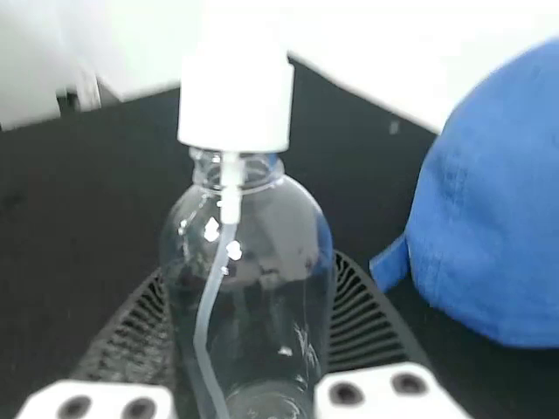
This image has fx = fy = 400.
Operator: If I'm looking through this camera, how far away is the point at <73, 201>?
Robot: Around 27 cm.
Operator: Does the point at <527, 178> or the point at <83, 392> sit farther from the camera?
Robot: The point at <527, 178>.
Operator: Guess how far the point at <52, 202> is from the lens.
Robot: Around 27 cm.
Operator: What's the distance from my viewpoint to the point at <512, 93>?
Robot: Around 18 cm.
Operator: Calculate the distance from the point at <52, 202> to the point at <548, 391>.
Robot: Around 30 cm.
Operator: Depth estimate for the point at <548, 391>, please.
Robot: Around 17 cm.
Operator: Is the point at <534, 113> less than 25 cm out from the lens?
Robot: Yes.
